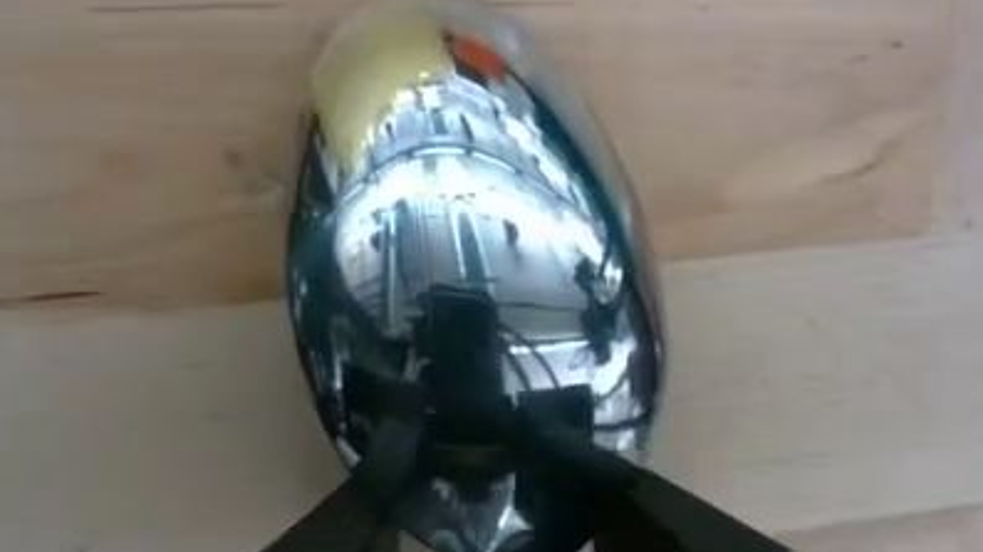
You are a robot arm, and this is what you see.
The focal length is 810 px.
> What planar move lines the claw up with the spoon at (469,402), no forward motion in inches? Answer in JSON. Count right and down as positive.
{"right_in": -0.2, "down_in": -0.8}
